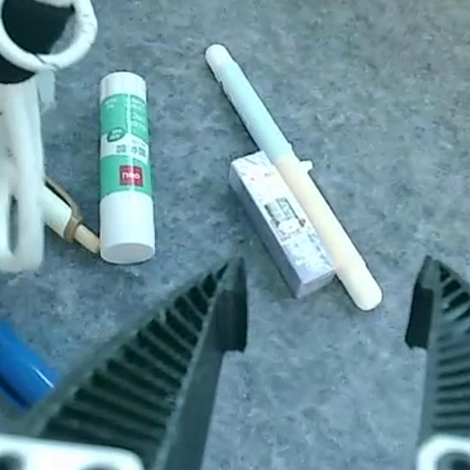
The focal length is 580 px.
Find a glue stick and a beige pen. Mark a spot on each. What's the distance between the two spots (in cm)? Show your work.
Glue stick: pixel (125, 208), depth ≈ 21.5 cm
Beige pen: pixel (62, 216), depth ≈ 21.9 cm
Gap across the image ≈ 2.5 cm
Depth gap = 21.9 - 21.5 = 0.4 cm
Straight-line distance = √(gap across the image² + depth gap²) = √(2.5² + 0.4²) = 2.5 cm
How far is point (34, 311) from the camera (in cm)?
20.7
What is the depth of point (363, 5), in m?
0.324
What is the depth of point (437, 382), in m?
0.089
